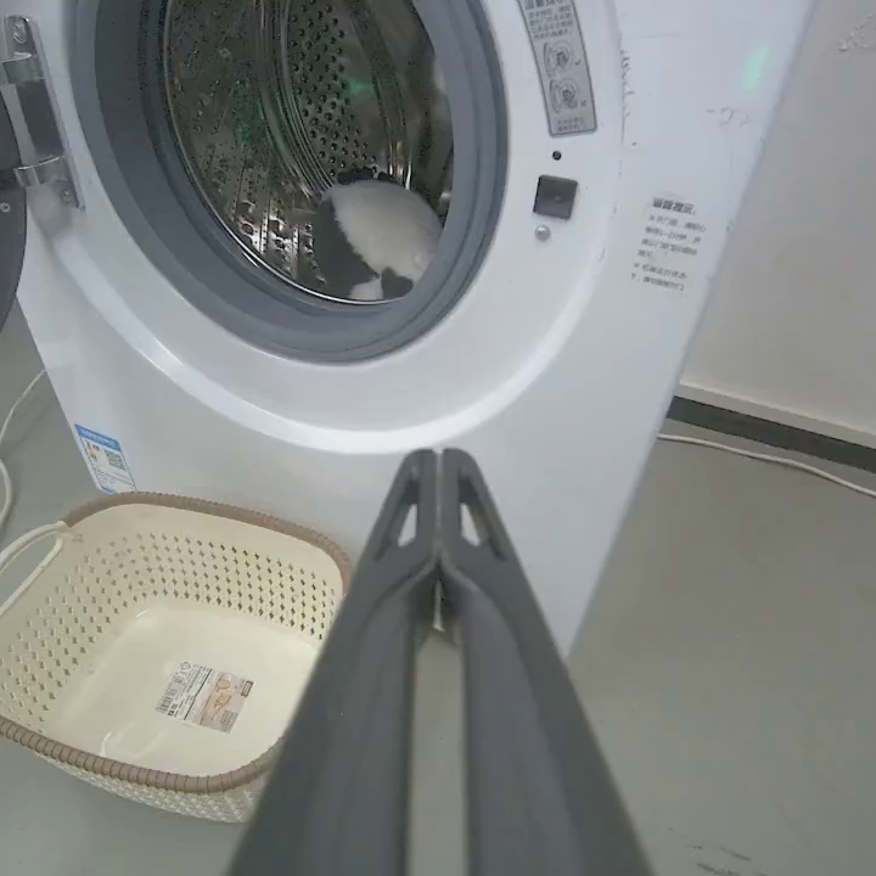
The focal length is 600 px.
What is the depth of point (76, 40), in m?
0.406
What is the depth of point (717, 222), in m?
0.298
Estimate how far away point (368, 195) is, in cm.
64.1
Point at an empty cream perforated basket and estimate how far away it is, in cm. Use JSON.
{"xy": [136, 645], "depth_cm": 62.3}
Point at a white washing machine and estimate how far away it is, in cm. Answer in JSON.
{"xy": [526, 364], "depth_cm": 40.8}
